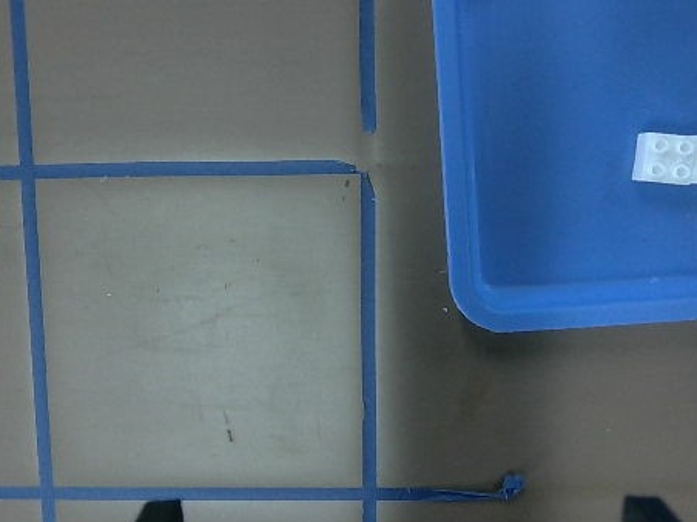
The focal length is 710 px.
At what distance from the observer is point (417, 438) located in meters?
0.518

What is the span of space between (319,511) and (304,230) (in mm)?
208

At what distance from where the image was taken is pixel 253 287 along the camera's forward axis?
50.7 centimetres

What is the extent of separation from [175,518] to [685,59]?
461 mm

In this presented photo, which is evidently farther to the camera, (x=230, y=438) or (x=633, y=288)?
(x=230, y=438)

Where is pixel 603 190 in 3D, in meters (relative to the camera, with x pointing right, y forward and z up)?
(0.174, 0.488, 0.049)

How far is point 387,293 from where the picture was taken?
0.504m

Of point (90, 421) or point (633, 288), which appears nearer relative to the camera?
point (633, 288)

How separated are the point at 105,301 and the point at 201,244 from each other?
0.081m

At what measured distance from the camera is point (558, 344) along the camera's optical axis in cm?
50.5

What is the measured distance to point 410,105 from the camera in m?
0.485

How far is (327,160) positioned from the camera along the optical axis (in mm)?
492

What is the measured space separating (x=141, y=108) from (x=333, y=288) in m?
0.183

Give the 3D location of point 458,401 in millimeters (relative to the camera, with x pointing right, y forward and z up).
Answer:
(79, 513, -100)

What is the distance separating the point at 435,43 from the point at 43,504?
43.3cm

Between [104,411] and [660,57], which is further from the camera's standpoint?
[104,411]

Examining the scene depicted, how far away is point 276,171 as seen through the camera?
495 mm

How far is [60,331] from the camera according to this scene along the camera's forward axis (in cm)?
51.6

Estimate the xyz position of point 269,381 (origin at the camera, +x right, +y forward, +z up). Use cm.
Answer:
(-5.7, 51.6, -8.6)

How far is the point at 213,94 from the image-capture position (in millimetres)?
489

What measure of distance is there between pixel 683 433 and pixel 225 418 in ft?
1.076
